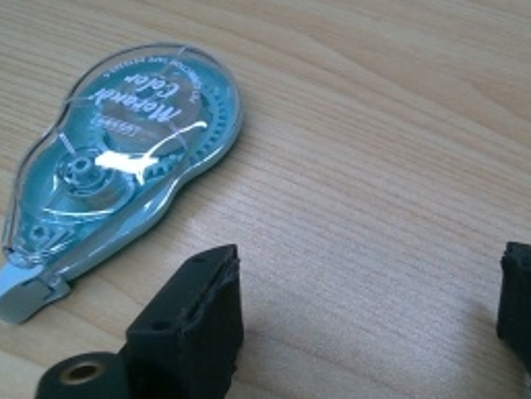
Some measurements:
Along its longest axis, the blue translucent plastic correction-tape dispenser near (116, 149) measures 83mm.
